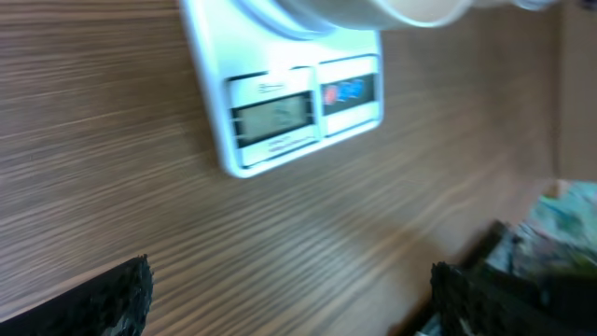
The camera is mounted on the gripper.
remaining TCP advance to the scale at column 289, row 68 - 5 inches
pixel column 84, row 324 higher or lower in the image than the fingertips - lower
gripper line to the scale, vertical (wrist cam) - up by 2 inches
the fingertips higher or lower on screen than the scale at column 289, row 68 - lower
